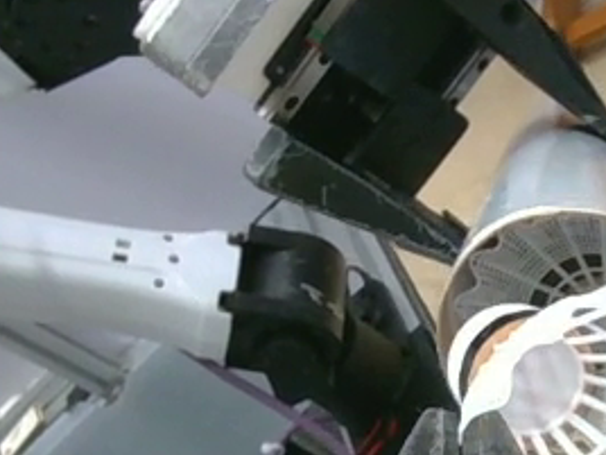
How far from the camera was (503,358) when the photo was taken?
0.167 meters

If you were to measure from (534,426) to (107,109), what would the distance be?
722mm

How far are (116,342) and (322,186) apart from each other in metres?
0.637

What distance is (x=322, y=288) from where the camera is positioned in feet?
1.948

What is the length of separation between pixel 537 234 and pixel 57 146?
68.6cm

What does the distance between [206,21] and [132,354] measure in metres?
0.687

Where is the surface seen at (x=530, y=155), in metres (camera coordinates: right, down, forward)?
(0.075, -0.024, 0.320)

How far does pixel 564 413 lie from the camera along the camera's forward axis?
165 mm

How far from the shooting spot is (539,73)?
0.348 metres

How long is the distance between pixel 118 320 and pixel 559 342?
446 millimetres

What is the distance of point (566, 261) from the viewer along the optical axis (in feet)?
0.728

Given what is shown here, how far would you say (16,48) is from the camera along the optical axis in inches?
17.27

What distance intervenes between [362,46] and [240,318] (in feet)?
0.835

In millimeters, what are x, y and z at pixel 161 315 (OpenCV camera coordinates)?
(-78, 51, 579)

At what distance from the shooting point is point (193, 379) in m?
0.859

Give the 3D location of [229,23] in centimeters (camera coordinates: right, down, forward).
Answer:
(-2.0, -5.9, 30.3)

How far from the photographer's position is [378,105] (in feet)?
1.242

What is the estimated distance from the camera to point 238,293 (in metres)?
0.576
